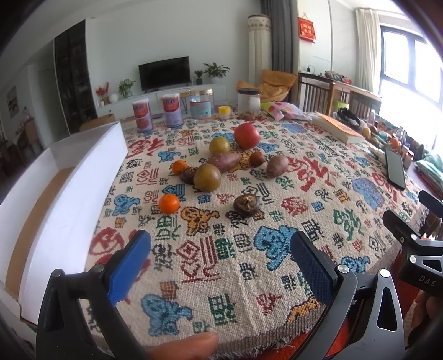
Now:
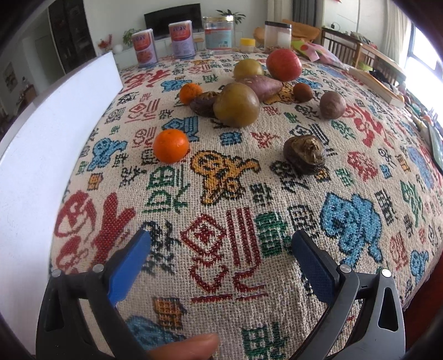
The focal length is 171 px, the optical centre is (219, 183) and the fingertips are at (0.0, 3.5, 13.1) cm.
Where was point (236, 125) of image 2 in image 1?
[207, 190]
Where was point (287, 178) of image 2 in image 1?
[235, 220]
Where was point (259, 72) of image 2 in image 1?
[226, 147]
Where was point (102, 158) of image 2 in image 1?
[123, 208]
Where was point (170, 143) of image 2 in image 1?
[169, 203]
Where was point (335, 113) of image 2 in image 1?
[276, 173]
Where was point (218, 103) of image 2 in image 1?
[195, 177]
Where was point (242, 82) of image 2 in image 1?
[211, 162]
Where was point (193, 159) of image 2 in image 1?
[182, 212]
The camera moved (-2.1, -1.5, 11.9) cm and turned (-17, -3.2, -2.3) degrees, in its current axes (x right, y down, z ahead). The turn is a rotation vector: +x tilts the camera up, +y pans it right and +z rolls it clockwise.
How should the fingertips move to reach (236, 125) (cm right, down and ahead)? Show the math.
In image 1: (207, 190)
Lens distortion: small
Corrected for the turn = (207, 190) rotated by (17, 3.2, 2.3) degrees = (217, 138)
Parallax in x = 217 - 236 = -19 px
Pixels from centre = 217 - 219 = -2 px
Depth = (focal length * move right - pixels from centre * move ahead) / parallax = (171 * (-2.1) - (-2) * 11.9) / (-19) = (-359.1 - (-23.8)) / (-19) = -335.3 / (-19) = 17.6 cm
Right of the camera ~ 1.8 cm
Down from the camera ~ -6.2 cm
Offset = (right, down, depth) - fingertips = (1.8, -6.2, 17.6) - (0.0, 3.5, 13.1) = (1.8, -9.7, 4.5) cm
Between the fingers? no
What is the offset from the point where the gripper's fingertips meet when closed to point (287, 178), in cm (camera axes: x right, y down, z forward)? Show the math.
In image 1: (235, 220)
Lens distortion: too large to triangulate
Depth by eye ~ 14.0 cm
Right of the camera ~ 5.9 cm
Down from the camera ~ -0.4 cm
Offset = (right, down, depth) - fingertips = (5.9, -0.4, 14.0) - (0.0, 3.5, 13.1) = (5.9, -3.9, 0.9) cm
Between the fingers? no
